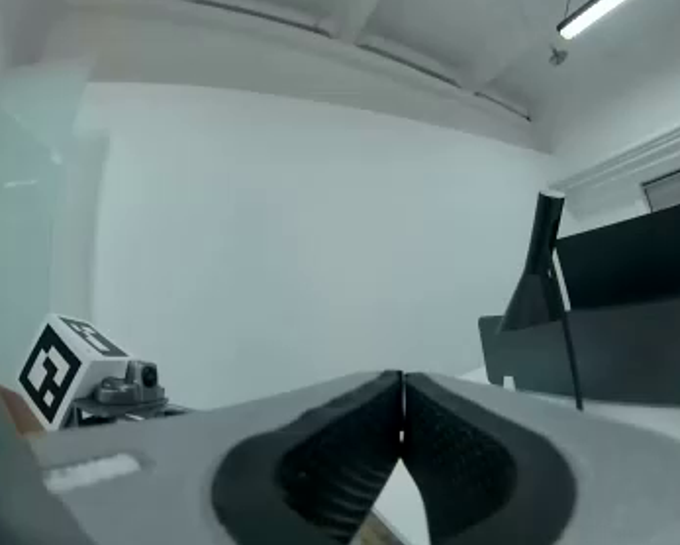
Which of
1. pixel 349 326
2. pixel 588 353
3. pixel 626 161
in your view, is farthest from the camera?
pixel 626 161

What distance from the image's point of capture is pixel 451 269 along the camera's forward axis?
6.716 ft

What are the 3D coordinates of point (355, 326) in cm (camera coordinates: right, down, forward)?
(8.7, 31.5, 173.5)

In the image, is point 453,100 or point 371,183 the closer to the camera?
point 371,183

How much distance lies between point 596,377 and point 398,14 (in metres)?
3.010

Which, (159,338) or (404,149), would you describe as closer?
(159,338)

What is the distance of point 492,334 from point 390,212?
1215 mm

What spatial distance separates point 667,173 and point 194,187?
4268 millimetres

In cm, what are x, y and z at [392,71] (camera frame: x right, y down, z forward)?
(44.8, -189.5, 238.3)

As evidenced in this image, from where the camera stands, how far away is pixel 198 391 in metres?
1.407

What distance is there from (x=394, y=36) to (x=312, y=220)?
216.3 centimetres

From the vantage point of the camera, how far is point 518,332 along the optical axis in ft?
2.663

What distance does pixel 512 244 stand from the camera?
92.90 inches

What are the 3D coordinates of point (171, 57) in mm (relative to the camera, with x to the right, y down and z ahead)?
(-1250, -1433, 1672)

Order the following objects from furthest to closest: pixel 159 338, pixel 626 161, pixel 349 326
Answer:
1. pixel 626 161
2. pixel 349 326
3. pixel 159 338

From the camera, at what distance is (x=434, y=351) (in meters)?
1.883

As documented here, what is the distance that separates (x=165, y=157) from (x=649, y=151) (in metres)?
4.118

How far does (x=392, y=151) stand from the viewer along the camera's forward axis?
2.048 m

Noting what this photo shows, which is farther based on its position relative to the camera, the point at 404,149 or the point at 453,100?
the point at 453,100

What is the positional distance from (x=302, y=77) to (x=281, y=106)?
19.34 inches

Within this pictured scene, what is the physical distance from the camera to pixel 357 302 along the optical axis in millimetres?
1759

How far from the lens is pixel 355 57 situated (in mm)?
2250

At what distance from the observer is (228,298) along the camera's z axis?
1524mm
